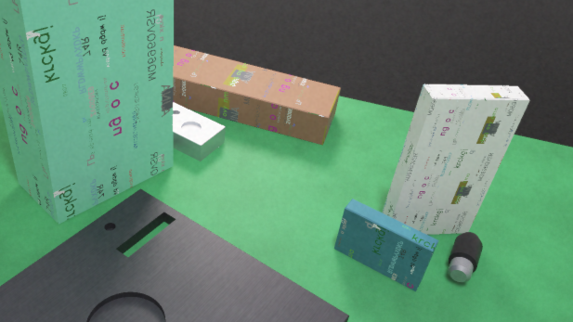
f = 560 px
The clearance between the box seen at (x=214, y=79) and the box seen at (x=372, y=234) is 12.0 cm.
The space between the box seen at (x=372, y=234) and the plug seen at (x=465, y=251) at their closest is 1.9 cm.
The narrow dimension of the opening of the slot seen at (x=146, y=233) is 1.2 cm.
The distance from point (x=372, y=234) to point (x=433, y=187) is 6.1 cm.
